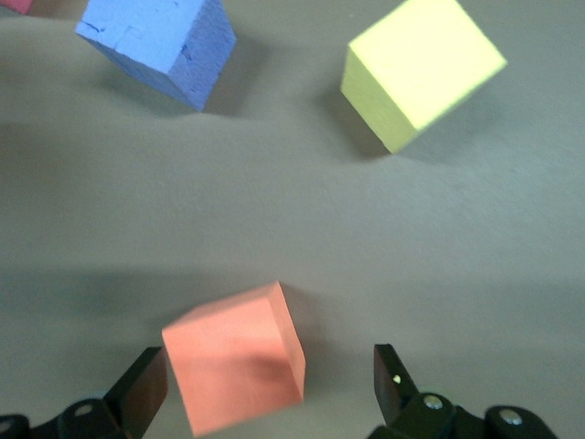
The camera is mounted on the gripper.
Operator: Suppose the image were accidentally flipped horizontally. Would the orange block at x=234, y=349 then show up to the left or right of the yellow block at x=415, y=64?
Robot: right
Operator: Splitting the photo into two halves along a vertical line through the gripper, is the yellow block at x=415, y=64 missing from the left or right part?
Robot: left
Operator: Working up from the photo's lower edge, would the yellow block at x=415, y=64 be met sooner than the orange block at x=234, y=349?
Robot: no
